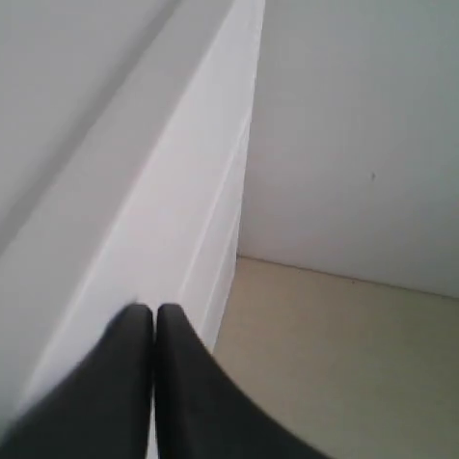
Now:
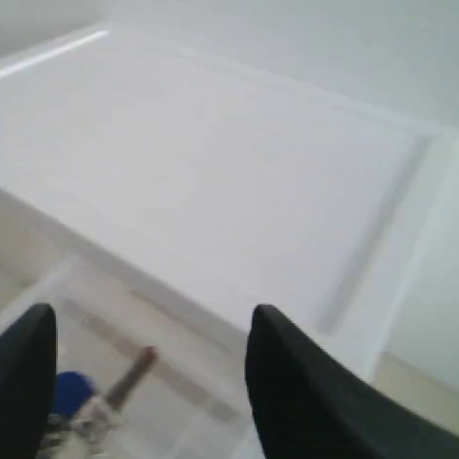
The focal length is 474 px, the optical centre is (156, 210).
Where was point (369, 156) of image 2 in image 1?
out of view
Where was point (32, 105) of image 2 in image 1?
out of view
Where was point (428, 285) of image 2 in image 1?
[301, 161]
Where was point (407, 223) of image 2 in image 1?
[159, 50]
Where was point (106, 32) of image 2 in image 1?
out of view
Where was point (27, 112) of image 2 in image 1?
out of view
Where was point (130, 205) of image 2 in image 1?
out of view
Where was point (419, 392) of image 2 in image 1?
[334, 296]
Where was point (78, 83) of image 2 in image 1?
out of view
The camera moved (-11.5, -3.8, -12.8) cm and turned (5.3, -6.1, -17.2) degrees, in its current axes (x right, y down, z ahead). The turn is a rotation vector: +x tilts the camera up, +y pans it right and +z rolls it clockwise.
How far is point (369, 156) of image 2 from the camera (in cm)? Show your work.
In image 1: out of view, so can't triangulate
Depth by eye: about 32.7 cm
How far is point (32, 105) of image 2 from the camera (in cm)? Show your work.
In image 1: out of view, so can't triangulate
Depth by eye: about 34.5 cm
